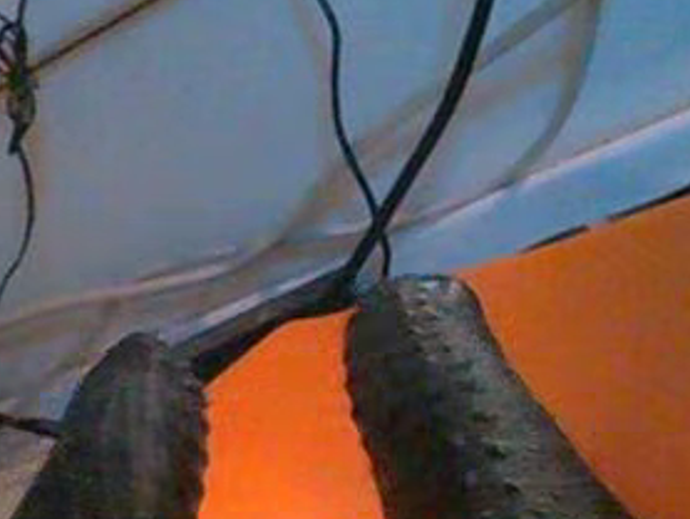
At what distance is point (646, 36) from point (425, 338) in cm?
42.4

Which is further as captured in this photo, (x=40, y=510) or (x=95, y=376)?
(x=95, y=376)

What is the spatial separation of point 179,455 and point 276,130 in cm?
43.1

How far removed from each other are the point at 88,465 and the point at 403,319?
0.111 ft

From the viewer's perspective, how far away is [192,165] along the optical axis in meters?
0.518

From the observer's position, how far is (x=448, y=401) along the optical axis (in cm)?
7.8

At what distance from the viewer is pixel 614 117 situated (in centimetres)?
49.4

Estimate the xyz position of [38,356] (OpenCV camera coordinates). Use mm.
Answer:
(-178, 56, 561)

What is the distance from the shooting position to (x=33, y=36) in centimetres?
50.4

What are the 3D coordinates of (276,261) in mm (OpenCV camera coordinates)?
(-37, 2, 521)

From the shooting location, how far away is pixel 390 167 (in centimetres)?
49.2

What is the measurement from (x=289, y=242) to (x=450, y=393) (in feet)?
1.444

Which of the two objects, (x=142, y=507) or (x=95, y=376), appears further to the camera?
(x=95, y=376)

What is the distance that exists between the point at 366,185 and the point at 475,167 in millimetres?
57

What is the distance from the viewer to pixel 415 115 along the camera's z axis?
485mm

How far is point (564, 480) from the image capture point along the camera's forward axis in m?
0.069

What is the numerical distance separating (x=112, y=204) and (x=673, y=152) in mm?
279

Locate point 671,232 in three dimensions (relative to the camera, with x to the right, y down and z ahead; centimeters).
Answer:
(7.7, -0.6, 25.3)

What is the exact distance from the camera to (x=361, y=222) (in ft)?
1.660

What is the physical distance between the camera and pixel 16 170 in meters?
0.538
